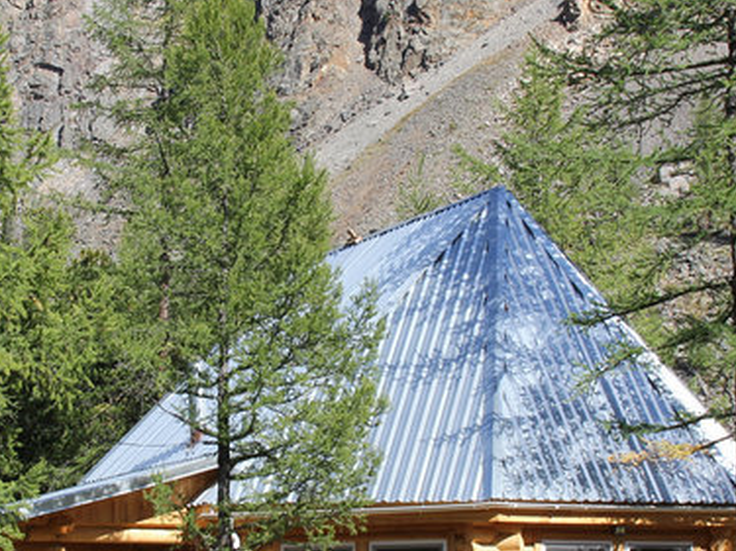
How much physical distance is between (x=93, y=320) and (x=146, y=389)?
19.4 ft

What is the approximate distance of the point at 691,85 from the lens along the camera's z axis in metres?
17.8

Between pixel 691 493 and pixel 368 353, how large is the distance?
14.8ft

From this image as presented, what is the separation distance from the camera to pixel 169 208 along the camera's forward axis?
612 inches

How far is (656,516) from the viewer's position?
56.8ft

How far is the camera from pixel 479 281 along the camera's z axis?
2021 cm

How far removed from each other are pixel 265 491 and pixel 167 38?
1409 cm

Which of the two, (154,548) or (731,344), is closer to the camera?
(731,344)

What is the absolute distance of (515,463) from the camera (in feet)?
56.2

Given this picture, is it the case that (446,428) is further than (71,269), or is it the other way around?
(446,428)

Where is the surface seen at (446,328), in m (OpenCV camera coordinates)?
(1.04, 0.72, 19.79)

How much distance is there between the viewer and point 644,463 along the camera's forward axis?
703 inches

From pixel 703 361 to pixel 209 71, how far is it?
639 centimetres

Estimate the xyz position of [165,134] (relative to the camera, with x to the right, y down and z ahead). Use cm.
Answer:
(-251, -174, 1853)

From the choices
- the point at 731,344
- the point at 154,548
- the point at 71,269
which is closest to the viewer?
the point at 71,269

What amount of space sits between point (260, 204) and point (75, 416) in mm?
9780

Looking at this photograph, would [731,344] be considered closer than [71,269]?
No

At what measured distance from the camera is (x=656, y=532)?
1756 centimetres

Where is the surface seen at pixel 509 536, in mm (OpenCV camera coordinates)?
(1601, 2966, 16766)

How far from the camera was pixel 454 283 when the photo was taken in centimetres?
2058

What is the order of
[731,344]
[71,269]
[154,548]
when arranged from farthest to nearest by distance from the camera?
[154,548] → [731,344] → [71,269]

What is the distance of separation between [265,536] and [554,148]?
5.47m

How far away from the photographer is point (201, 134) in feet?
51.7
